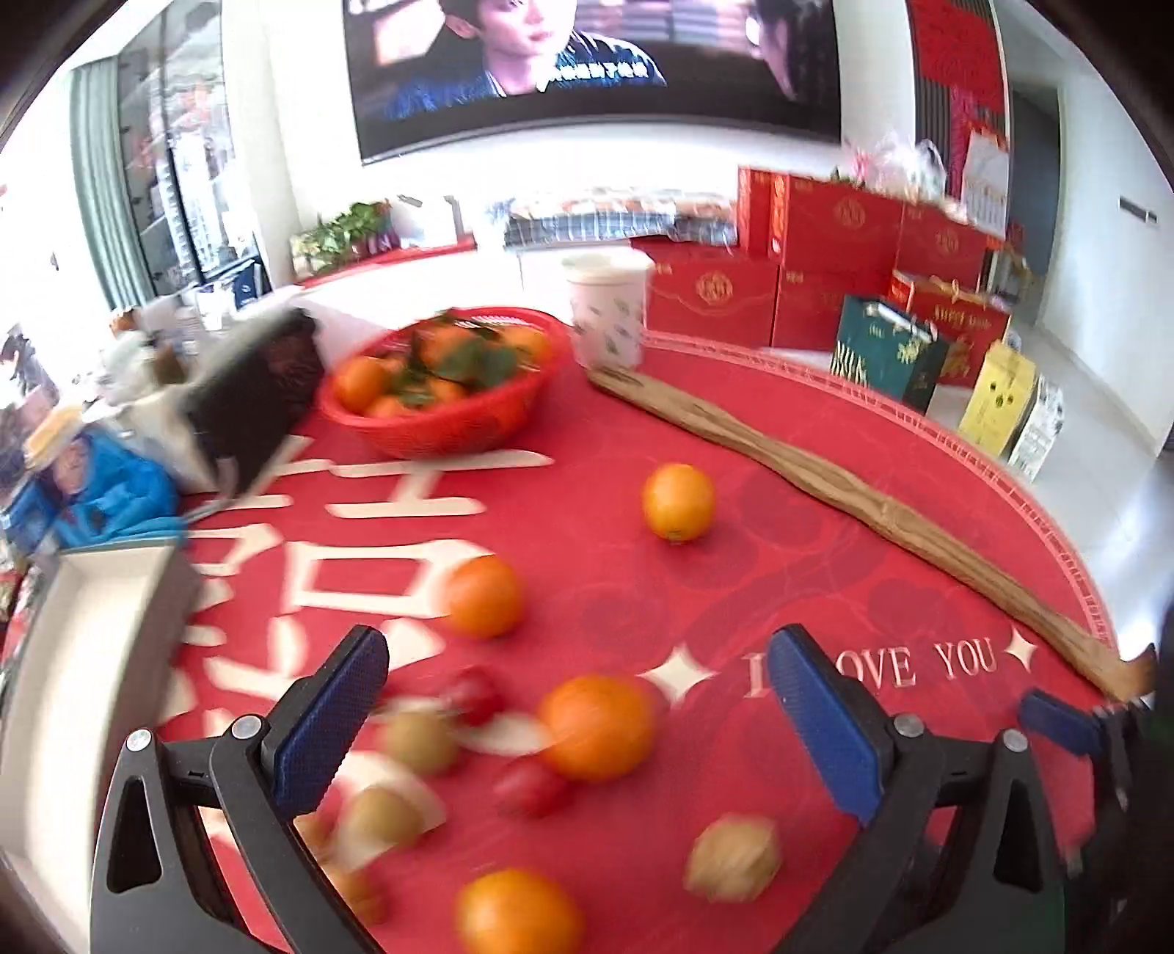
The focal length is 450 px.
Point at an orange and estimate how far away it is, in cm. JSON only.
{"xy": [601, 720], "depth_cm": 12.7}
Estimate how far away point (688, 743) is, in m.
0.146
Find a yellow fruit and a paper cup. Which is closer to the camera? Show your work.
Yellow fruit: at (679, 494), depth: about 20.1 cm
Paper cup: at (609, 279), depth: about 28.5 cm
Compare the depths: 20.1 < 28.5
Answer: yellow fruit
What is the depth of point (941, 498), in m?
0.219
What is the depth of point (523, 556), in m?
0.218
